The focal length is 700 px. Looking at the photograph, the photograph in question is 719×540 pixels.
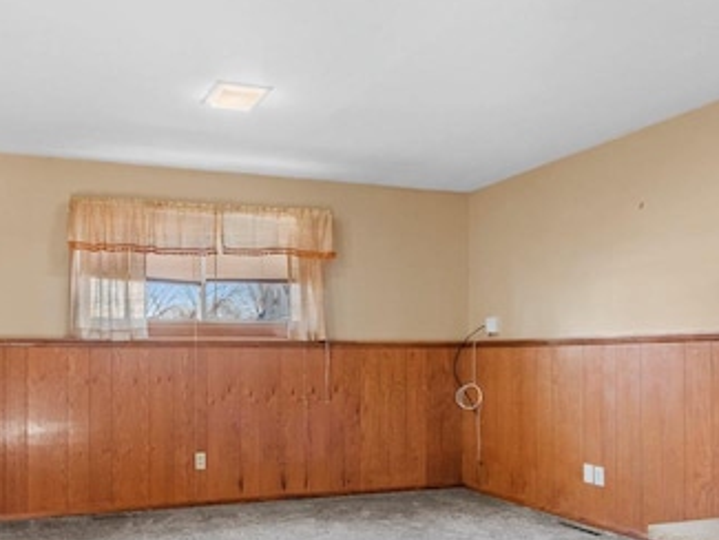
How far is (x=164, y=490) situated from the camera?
4393mm

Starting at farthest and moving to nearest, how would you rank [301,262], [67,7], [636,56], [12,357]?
[301,262] > [12,357] > [636,56] > [67,7]

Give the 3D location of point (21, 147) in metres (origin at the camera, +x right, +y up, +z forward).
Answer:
(-2.08, 0.76, 4.15)

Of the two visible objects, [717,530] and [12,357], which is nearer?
[717,530]

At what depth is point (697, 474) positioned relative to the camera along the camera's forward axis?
386 centimetres

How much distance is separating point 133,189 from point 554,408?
10.1ft

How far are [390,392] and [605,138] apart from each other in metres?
2.16

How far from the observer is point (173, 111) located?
371 centimetres

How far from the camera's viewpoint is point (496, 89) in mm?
3701

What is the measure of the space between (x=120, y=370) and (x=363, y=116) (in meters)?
2.16

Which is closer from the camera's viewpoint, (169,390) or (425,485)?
(169,390)

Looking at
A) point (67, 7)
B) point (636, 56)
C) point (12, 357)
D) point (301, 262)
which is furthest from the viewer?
point (301, 262)

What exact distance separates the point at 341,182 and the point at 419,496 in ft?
7.67

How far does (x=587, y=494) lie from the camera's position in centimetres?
443

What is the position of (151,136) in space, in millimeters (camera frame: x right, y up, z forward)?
(-1218, 775, 4062)

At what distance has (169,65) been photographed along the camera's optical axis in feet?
10.4

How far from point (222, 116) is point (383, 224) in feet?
6.30

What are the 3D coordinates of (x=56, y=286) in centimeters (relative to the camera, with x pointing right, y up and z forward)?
(-194, -10, 428)

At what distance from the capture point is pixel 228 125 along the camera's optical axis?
3.96 metres

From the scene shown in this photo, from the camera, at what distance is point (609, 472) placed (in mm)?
4309

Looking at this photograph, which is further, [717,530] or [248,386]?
[248,386]

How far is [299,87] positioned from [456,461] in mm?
3199

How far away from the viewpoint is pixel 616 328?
4.43m
